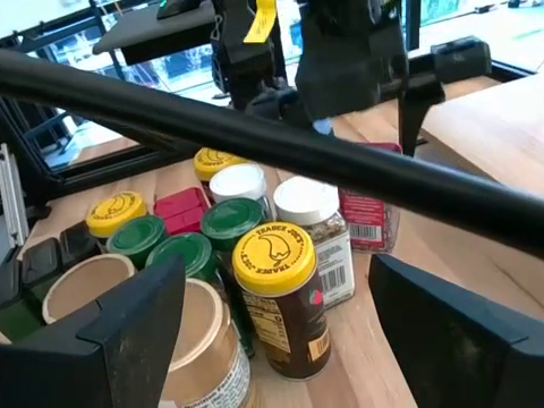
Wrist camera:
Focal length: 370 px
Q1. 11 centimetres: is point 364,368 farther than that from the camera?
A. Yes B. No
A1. A

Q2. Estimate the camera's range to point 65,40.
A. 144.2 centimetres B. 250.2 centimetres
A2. B

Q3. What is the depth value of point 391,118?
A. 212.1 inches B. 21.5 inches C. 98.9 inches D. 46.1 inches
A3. B

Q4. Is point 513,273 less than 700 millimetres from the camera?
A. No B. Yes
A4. B

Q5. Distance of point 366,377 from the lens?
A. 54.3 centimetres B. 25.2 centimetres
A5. B

